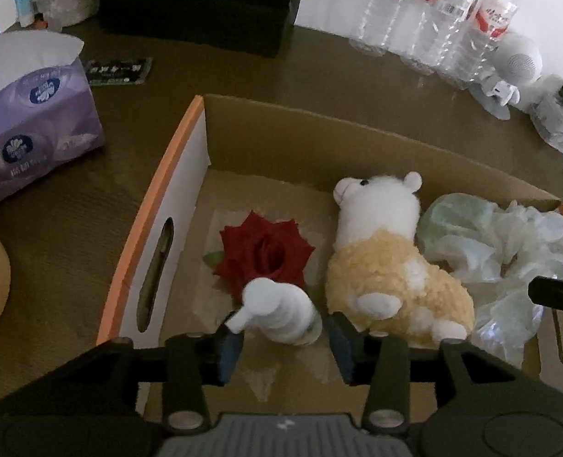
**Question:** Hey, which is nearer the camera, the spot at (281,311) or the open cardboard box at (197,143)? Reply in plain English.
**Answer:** The spot at (281,311).

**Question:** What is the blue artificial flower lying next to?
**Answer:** The flower is red, not blue; it's beside a white object.

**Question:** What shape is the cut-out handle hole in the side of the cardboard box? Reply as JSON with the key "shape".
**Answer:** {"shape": "elongated oval"}

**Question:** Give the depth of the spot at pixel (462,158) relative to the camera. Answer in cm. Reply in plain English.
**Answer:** Maybe 22.9 centimeters.

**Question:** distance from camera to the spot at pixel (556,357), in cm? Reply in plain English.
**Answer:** Somewhere near 20.7 centimeters.

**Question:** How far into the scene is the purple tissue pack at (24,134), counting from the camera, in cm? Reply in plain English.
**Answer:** That's 19.1 centimeters.

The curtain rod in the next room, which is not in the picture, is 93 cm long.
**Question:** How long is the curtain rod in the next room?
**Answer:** The curtain rod in the next room is 93 cm long.

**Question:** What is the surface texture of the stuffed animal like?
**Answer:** Fluffy and plush

